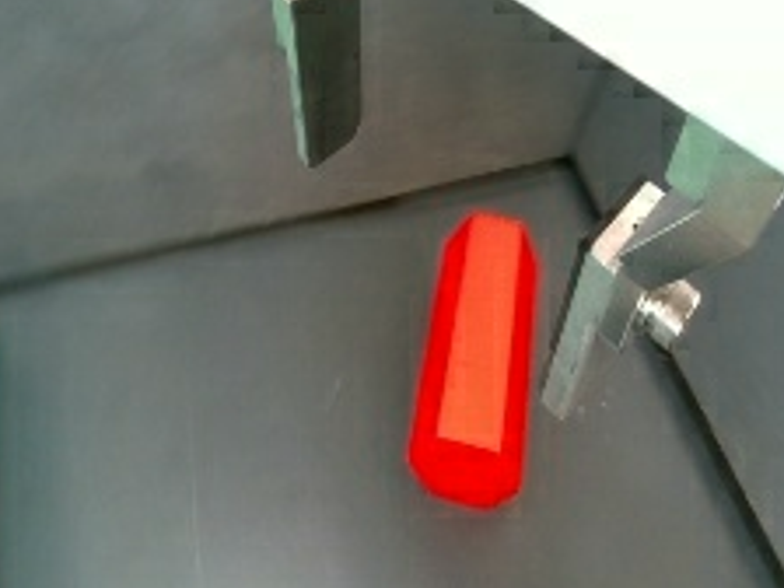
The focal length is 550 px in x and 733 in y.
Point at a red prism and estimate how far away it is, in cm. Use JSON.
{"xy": [470, 428], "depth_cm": 22.7}
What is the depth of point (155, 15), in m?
0.29
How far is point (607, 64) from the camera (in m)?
0.35
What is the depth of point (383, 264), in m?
0.32
